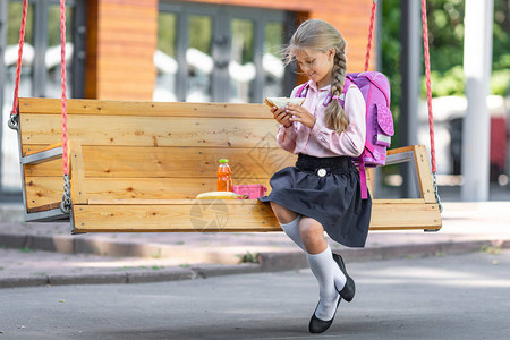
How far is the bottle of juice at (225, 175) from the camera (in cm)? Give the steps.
Edges: (224, 158), (224, 191)
True span ~ 19.1 cm
Apparent span = 191 - 158 = 33 px
Focal length ~ 2130 px
Distance = focal length * true span / apparent span = 2130 * 19.1 / 33 = 1232.8 cm
